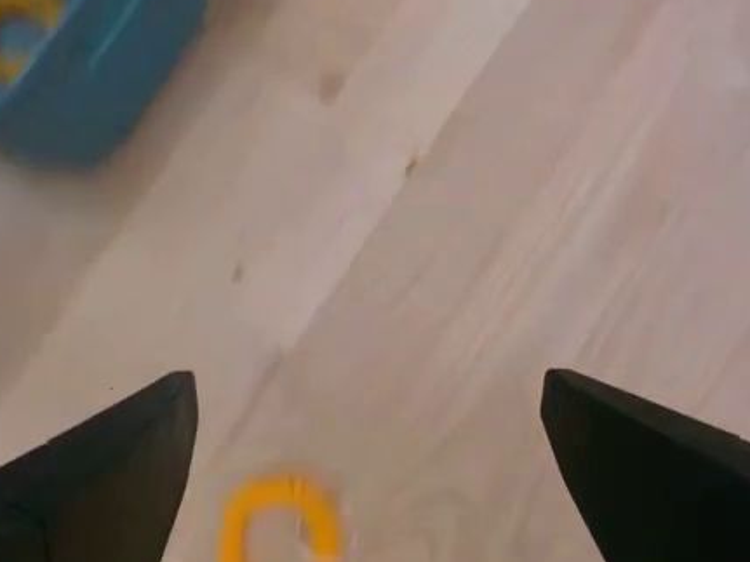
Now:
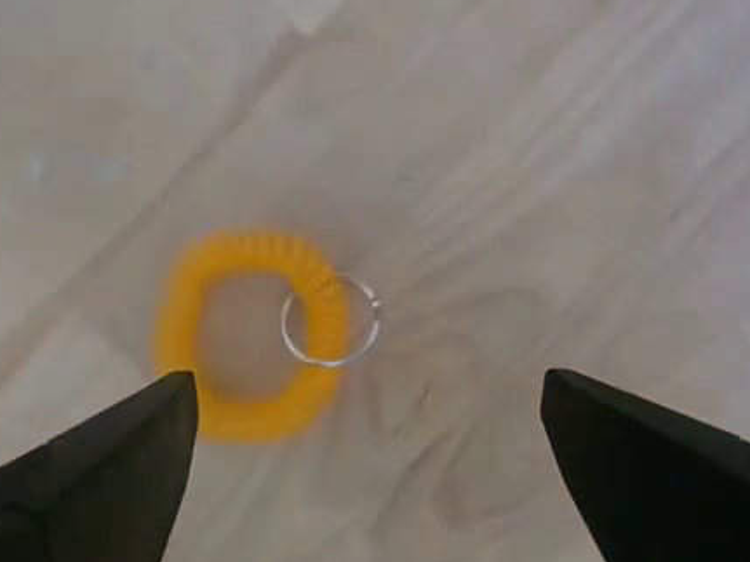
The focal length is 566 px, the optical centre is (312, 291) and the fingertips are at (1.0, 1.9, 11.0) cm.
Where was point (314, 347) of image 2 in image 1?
[318, 547]
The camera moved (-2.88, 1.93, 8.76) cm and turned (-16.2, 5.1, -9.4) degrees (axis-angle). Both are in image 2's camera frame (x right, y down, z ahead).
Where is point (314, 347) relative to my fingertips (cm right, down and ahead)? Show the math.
In image 1: (318, 547)
Lens distortion: small
With the camera's turn undone = (318, 547) rotated by (16.2, -5.1, 9.4) degrees = (243, 367)
Shift in x = 243 - 314 = -71 px
Pixels from centre = 243 - 312 = -69 px
Depth = (focal length * move right - pixels from centre * move ahead) / shift = (566 * (-2.88) - (-69) * 8.76) / (-71) = (-1630.08 - (-604.44)) / (-71) = -1025.64 / (-71) = 14.4 cm
Right of the camera = (x - centre x) * depth / focal length = (314 - 312) * 14.4 / 566 = 0.1 cm
Down from the camera = (y - centre y) * depth / focal length = (347 - 291) * 14.4 / 566 = 1.4 cm
Offset = (right, down, depth) - fingertips = (0.1, 1.4, 14.4) - (1.0, 1.9, 11.0) = (-0.9, -0.5, 3.4) cm
If I closed now, would that point be between the fingertips? no
